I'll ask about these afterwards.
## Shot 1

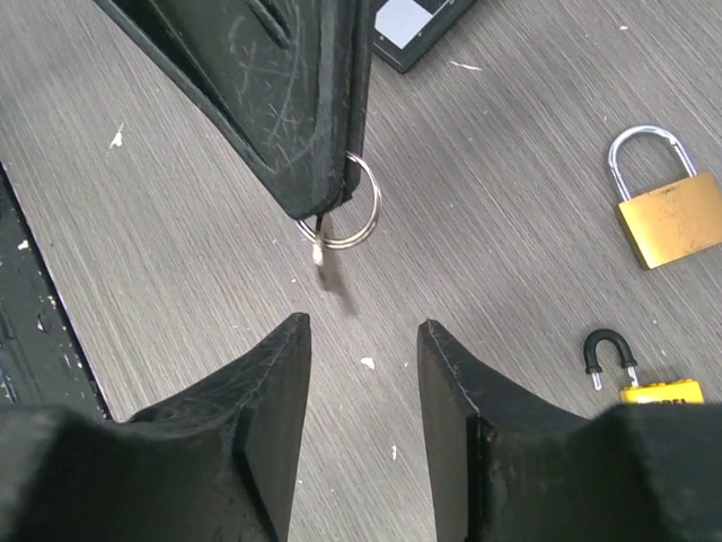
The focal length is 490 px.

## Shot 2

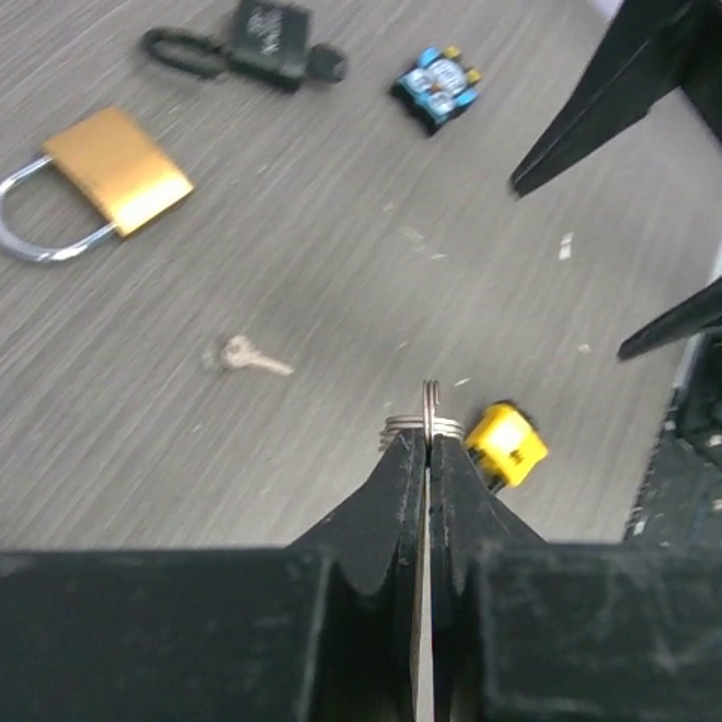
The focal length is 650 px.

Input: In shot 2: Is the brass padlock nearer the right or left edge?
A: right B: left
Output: B: left
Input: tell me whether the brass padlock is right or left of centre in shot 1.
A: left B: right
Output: B: right
